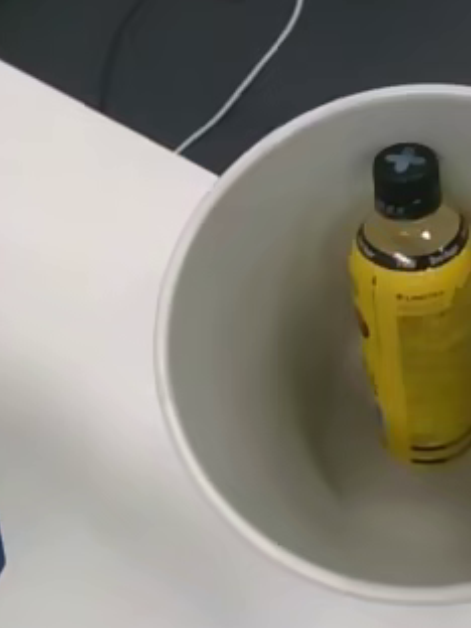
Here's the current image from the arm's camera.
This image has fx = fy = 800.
1. Say which is more distant from the camera: the plastic bottle at (409, 331) or pixel (353, 588).
The plastic bottle at (409, 331).
2. How far away from the viewer does pixel (431, 594) sit? Round it.
Around 27 cm.
3. is pixel (341, 13) closer than 90 cm to the camera
(yes/no)
No.
4. From where the camera is, is pixel (453, 616) the more distant one compared to pixel (13, 296)? (yes/no)
No.
5. Depth estimate for pixel (69, 367), please. Round it.
Around 60 cm.
6. distance camera pixel (15, 341)
Round it.
Around 62 cm.
